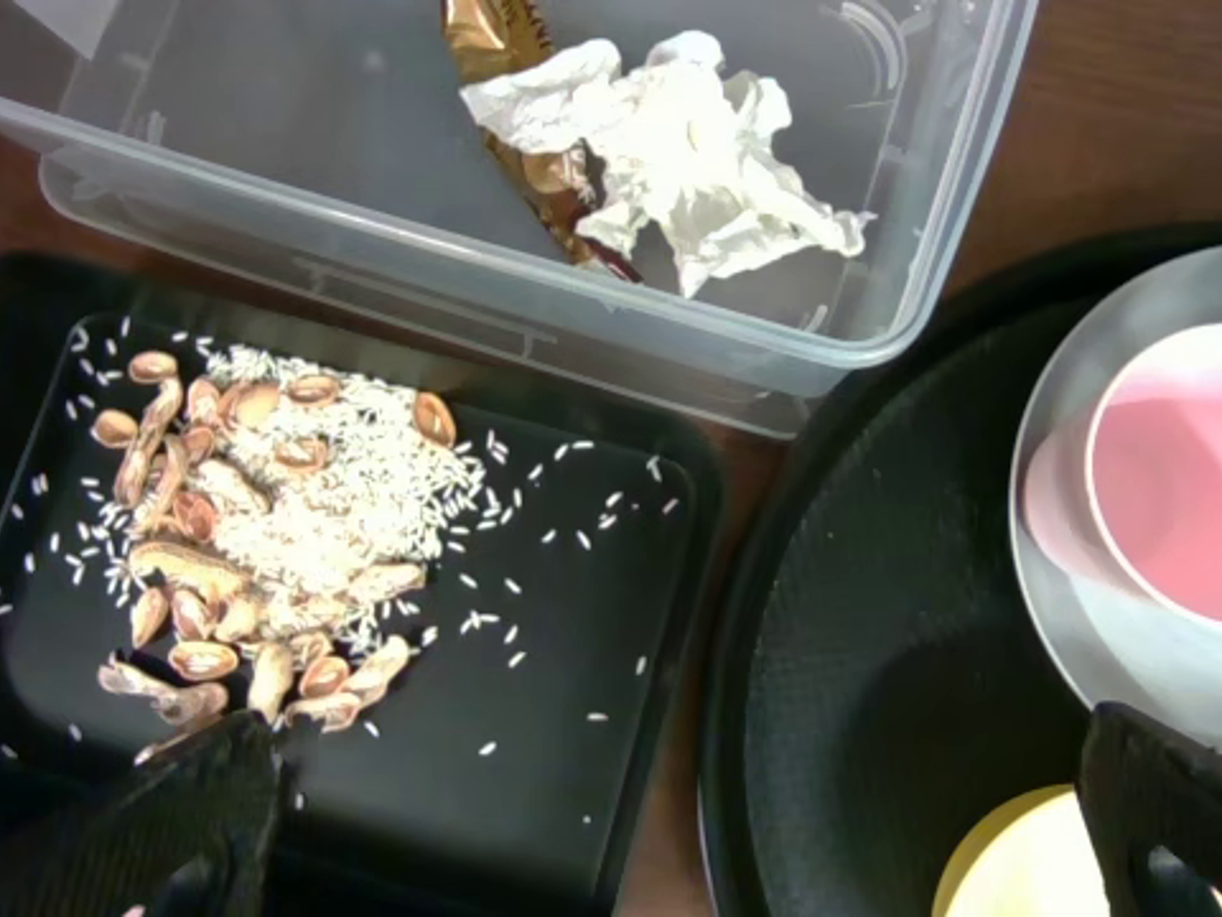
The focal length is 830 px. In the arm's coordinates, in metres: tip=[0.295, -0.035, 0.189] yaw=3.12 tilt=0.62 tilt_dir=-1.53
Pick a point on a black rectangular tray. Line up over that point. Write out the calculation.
Black rectangular tray: at (439, 829)
Spot straight below the gripper: (706, 653)
Error right in the image ~ -0.092 m
Error up in the image ~ -0.060 m
Image right, in the arm's axes = (cos(yaw), sin(yaw)) = (cos(3.12), sin(3.12)) = (-1.000, 0.022)
Image up, in the arm's axes = (-sin(yaw), cos(yaw)) = (-0.022, -1.000)
Move = error right * image right + error up * image up = -0.092 * (-1.000, 0.022) + (-0.060) * (-0.022, -1.000) = (0.093, 0.058) m
Goal = tip + move = (0.295, -0.035) + (0.093, 0.058) = (0.388, 0.023) m
Length of the move = sqrt(0.093**2 + 0.058**2) = 0.110 m
Lined up before moving (within 0.02 m)? 0.110 >= 0.02, so no
